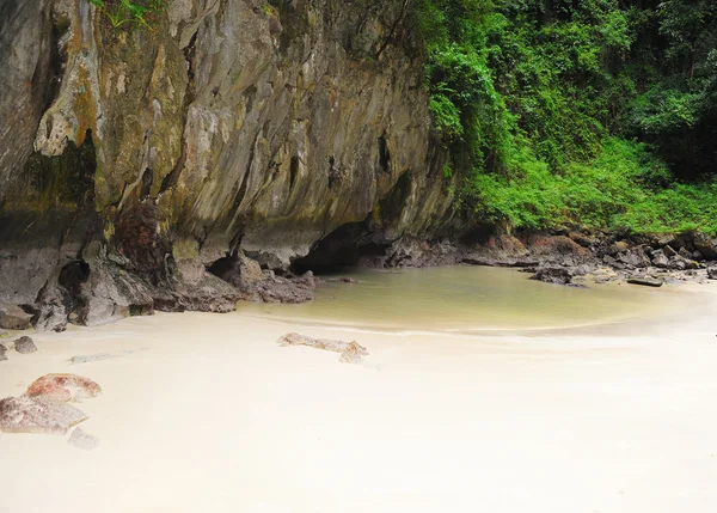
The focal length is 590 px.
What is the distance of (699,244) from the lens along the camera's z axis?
20.2 meters

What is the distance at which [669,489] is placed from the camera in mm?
3039

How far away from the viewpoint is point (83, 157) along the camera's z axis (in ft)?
21.1

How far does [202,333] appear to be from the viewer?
6.50 metres

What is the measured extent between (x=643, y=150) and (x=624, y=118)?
84.4 inches

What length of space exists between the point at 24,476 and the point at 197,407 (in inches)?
48.2

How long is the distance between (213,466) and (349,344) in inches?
113

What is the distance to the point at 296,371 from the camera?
4.96 metres

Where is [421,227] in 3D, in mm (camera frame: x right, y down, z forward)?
(1952, -892, 18391)

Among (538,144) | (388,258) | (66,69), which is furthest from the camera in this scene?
(538,144)

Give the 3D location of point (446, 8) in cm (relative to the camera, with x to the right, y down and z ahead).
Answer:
(247, -695, 1661)

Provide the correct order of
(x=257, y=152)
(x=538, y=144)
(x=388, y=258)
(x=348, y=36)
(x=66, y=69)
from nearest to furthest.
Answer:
(x=66, y=69) → (x=257, y=152) → (x=348, y=36) → (x=388, y=258) → (x=538, y=144)

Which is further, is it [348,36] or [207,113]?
[348,36]

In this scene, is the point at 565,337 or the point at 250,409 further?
the point at 565,337

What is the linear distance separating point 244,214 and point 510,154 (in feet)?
46.3

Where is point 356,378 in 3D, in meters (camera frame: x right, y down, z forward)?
(-0.01, 1.00, 4.87)

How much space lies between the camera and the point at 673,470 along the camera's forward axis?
325cm

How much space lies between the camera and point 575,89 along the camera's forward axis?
26.3 metres

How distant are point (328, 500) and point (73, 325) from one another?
462 centimetres

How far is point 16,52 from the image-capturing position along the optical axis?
5.29m

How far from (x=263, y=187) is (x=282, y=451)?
7.73 meters

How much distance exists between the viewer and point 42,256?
21.4ft

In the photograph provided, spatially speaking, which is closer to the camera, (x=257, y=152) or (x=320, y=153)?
(x=257, y=152)
